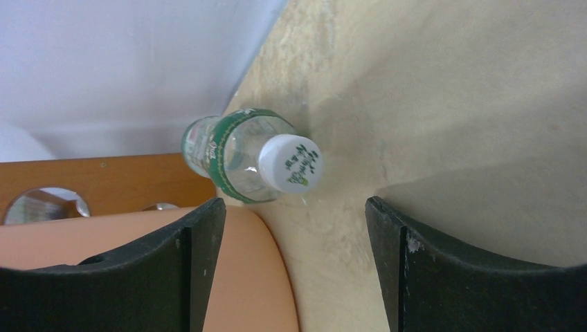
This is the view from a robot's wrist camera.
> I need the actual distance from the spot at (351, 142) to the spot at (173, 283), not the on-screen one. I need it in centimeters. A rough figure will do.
11cm
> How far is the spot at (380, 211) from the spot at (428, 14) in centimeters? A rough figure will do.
8cm
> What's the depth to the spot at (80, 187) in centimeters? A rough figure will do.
41cm
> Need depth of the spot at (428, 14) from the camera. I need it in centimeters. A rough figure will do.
11cm
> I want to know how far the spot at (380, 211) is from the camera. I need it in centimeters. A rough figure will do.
13cm
